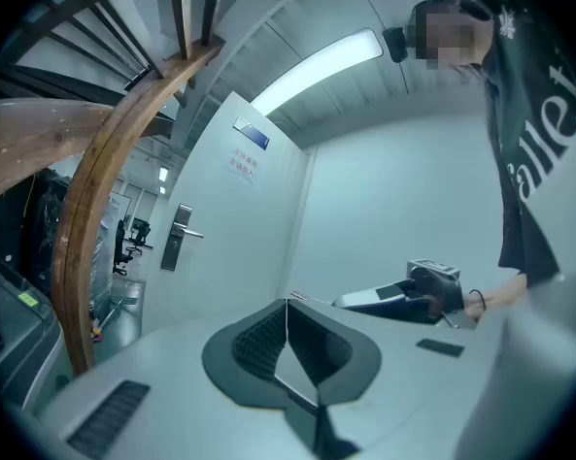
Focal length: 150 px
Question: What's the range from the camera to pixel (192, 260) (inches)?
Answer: 27.5 in.

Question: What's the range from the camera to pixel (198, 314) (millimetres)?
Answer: 707 mm.

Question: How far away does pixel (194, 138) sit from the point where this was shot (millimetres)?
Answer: 2096 mm.

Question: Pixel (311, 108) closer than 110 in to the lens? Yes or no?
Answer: Yes.

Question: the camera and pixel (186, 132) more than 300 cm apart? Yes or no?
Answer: No.

